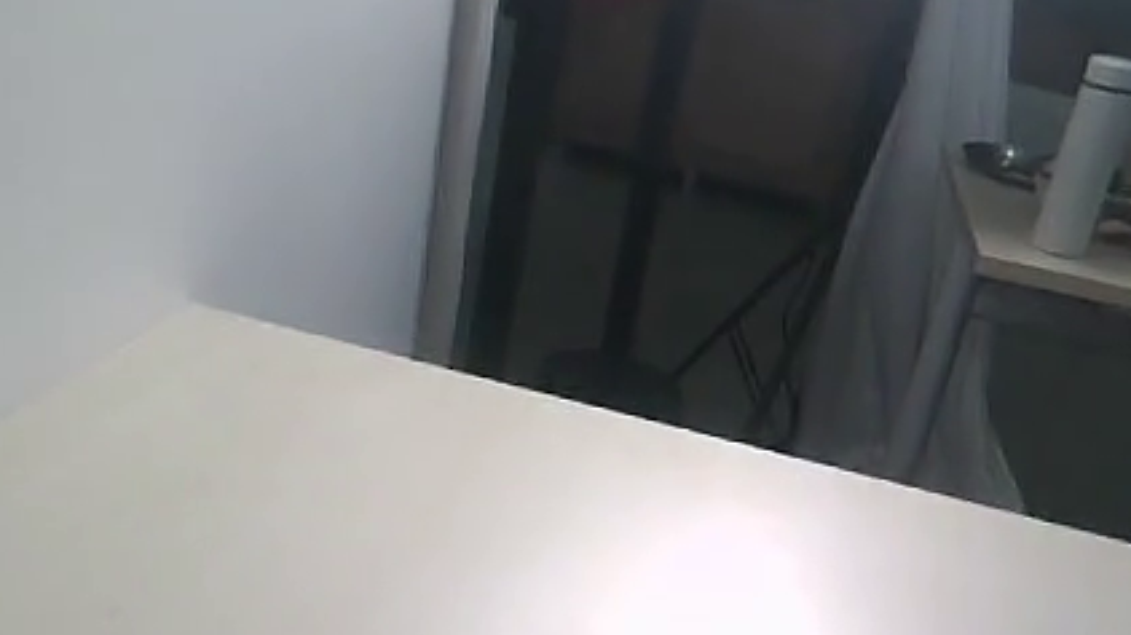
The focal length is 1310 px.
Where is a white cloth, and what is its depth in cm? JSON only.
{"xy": [891, 341], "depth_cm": 235.3}
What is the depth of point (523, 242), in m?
2.108
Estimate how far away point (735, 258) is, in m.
3.446
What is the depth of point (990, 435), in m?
2.343
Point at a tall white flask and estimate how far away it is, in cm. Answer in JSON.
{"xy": [1092, 146], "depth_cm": 155.0}
